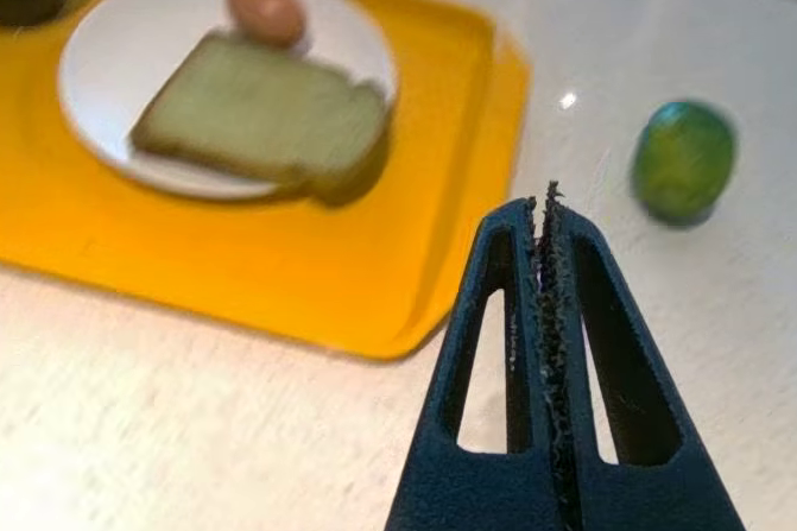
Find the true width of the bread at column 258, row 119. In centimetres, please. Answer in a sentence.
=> The span of the bread at column 258, row 119 from edge to edge is 13.9 centimetres.
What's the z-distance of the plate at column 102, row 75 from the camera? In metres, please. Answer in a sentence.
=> The z-distance from the camera to the plate at column 102, row 75 is 0.466 metres.
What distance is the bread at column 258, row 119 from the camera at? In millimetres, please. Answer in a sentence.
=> Looking through the camera, the bread at column 258, row 119 is about 448 millimetres away.
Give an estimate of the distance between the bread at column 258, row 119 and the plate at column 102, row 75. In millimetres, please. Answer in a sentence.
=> As the crow flies, the bread at column 258, row 119 to the plate at column 102, row 75 is 107 millimetres.
